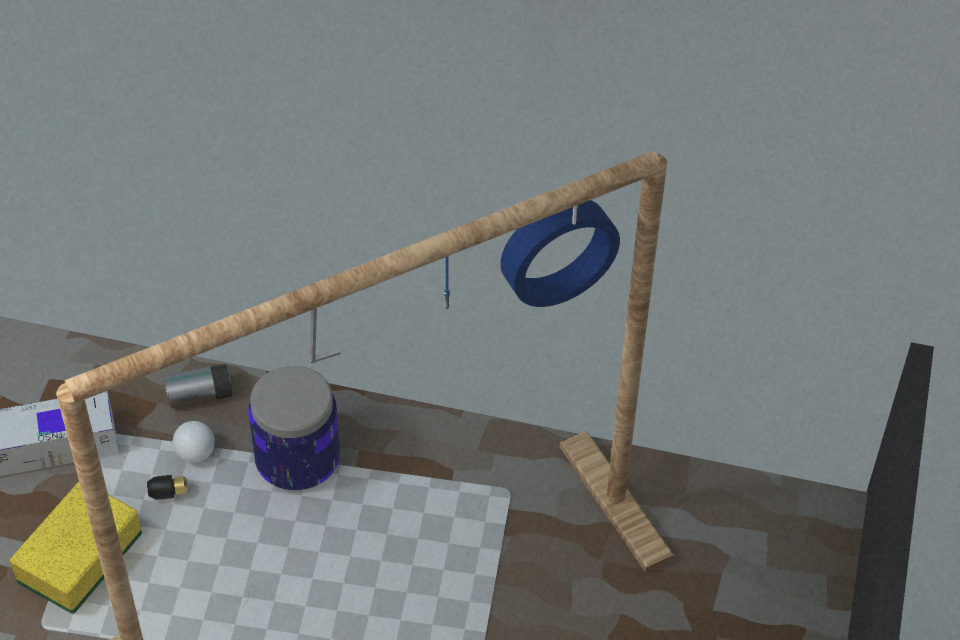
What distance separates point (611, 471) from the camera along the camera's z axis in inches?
70.41

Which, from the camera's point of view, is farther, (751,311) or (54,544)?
(751,311)

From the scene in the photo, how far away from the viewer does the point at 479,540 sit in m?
1.807

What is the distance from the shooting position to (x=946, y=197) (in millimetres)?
3265

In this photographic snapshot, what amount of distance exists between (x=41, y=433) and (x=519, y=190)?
155.1 centimetres

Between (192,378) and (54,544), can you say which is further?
(192,378)

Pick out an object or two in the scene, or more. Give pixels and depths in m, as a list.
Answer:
- battery (198, 385): 1.883 m
- plug (166, 486): 1.817 m

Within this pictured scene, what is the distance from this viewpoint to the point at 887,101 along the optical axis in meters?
3.410

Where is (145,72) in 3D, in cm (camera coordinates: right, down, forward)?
(-59.4, -44.0, 343.2)

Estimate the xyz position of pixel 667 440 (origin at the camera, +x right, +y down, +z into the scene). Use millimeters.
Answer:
(285, 183, 2939)

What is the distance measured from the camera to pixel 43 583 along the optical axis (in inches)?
68.35

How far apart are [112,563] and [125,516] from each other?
291mm

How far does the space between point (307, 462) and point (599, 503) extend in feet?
0.915

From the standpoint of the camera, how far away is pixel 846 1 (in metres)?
3.575

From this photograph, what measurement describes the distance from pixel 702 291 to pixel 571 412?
0.329m

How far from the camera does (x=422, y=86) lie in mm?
3419

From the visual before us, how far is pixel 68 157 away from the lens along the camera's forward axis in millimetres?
3299

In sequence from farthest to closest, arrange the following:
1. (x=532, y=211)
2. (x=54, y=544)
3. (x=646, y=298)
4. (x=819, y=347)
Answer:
(x=819, y=347) > (x=54, y=544) > (x=646, y=298) > (x=532, y=211)
